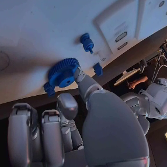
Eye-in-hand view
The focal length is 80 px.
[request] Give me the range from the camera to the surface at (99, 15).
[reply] 7.9 centimeters.
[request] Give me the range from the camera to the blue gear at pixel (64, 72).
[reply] 12.5 centimeters.
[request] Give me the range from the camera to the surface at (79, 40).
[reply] 10.0 centimeters.
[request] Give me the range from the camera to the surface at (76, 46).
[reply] 10.8 centimeters.
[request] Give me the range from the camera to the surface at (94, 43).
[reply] 12.2 centimeters.
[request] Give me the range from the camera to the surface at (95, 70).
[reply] 19.8 centimeters.
